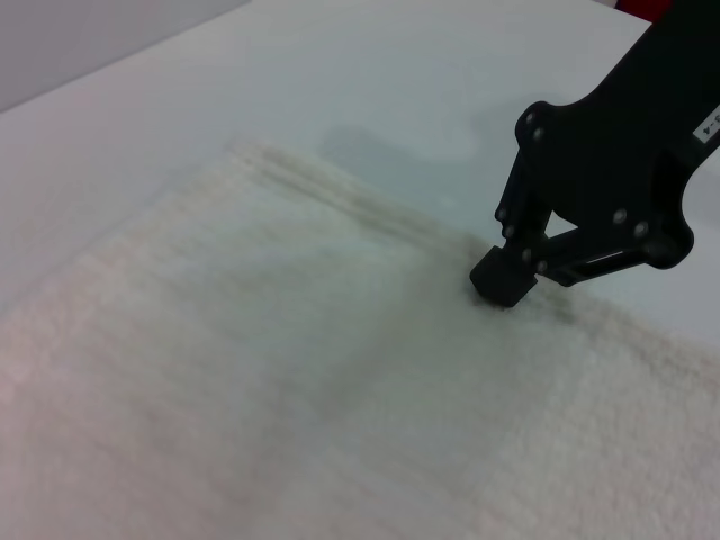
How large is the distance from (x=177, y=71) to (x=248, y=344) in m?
0.212

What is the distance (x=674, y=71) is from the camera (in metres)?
0.226

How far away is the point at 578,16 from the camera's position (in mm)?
566

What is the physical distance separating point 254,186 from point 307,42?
0.171 metres

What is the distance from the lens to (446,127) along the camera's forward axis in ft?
1.337

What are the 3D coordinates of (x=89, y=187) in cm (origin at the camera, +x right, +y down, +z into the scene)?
(-12.0, -3.9, 31.6)

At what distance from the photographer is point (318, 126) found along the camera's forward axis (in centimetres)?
38.5

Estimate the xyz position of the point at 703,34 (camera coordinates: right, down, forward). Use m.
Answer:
(0.112, -0.076, 0.220)

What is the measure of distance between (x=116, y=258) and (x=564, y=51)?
1.240 feet

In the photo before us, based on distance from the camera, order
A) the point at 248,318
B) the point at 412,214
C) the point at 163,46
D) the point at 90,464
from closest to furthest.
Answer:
the point at 90,464 < the point at 248,318 < the point at 412,214 < the point at 163,46

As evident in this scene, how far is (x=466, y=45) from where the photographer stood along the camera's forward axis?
19.47 inches

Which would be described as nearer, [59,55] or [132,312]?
[132,312]

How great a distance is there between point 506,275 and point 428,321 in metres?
0.038

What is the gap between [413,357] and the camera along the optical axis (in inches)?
10.69

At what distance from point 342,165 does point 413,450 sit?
16.8 cm

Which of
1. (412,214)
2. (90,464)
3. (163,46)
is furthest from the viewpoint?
(163,46)

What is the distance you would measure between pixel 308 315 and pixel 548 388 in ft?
0.327

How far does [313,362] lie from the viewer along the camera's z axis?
10.28 inches

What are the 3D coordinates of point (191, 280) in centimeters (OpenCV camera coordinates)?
(-6.6, 0.3, 28.2)

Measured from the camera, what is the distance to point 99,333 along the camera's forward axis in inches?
10.06

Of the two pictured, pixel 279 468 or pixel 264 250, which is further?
pixel 264 250

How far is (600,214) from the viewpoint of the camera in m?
0.238

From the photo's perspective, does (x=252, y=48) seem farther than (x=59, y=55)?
Yes
